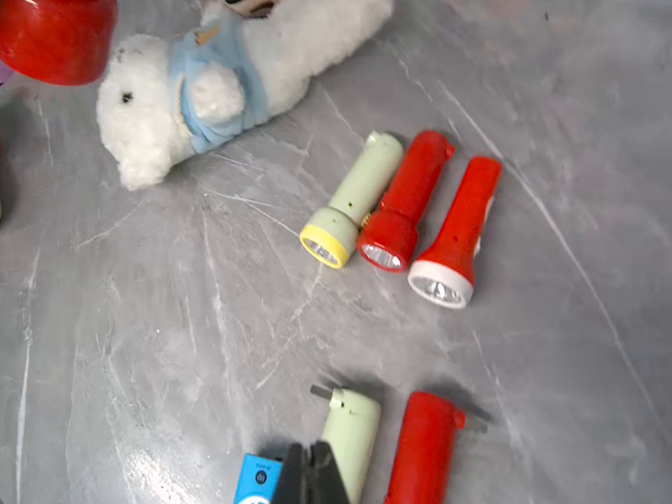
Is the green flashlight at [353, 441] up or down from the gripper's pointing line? Down
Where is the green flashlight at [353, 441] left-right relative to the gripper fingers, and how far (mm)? 36 mm to the right
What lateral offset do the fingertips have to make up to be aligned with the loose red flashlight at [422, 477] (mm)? 76 mm to the right
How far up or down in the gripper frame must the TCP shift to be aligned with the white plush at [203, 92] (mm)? 43 mm up
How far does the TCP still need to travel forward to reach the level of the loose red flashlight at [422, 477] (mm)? Around 103 mm
